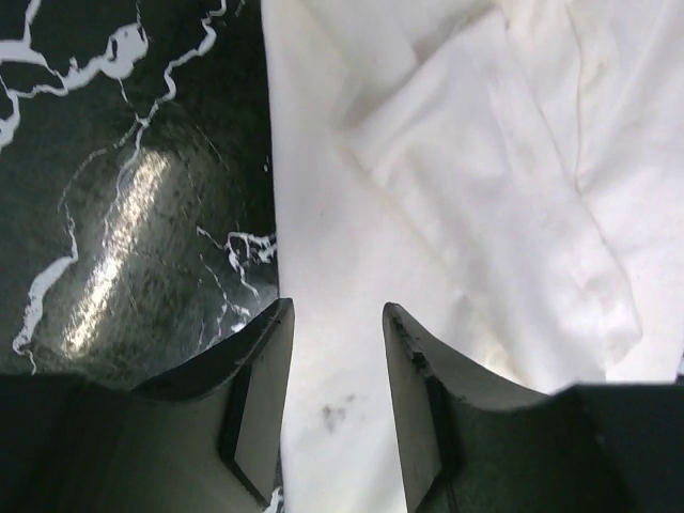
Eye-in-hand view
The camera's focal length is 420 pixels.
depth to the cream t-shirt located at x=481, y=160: 7 inches
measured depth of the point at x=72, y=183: 6 inches
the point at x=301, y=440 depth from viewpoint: 9 inches
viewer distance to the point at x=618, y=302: 9 inches
